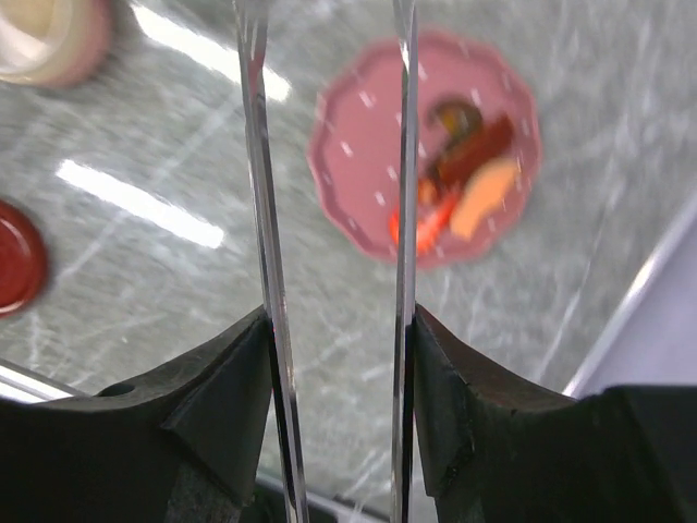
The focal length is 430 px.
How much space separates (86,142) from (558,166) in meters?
0.426

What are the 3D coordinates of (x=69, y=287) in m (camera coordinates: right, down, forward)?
(-0.278, 0.027, 0.410)

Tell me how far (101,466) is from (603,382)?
487 millimetres

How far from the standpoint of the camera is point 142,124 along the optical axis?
0.377 meters

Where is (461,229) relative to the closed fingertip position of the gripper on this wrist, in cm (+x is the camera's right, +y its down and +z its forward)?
(9.8, -4.5, 23.2)

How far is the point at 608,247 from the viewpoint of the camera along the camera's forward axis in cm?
40.3

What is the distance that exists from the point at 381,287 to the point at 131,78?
290 millimetres

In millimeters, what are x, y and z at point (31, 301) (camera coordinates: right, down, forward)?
(-311, 40, 405)

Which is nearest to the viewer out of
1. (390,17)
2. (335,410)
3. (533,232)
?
(390,17)

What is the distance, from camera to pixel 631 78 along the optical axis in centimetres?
37.0

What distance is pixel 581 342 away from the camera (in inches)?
16.72

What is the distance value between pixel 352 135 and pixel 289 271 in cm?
13.8

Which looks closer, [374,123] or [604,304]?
[374,123]

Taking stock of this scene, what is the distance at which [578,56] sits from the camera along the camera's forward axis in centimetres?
36.6

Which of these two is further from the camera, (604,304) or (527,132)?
(604,304)

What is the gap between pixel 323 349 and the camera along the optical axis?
16.71 inches

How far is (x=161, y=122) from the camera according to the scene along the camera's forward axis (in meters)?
0.377

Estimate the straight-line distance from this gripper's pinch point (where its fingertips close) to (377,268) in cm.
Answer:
25.8

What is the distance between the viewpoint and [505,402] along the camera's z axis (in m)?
0.064

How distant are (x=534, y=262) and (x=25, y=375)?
520mm

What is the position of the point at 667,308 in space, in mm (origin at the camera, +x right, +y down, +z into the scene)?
(303, 49, 413)

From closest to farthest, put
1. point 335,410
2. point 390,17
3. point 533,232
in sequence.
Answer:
point 390,17 < point 533,232 < point 335,410

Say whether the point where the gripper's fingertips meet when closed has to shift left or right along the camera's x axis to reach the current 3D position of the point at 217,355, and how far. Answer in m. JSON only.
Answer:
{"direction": "left", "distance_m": 0.026}

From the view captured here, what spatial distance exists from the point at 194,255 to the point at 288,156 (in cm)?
12.9

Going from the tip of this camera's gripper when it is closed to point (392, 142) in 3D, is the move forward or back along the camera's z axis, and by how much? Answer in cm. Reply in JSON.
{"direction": "forward", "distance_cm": 22.3}

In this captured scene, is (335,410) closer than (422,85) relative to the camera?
No

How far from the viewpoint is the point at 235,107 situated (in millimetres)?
375
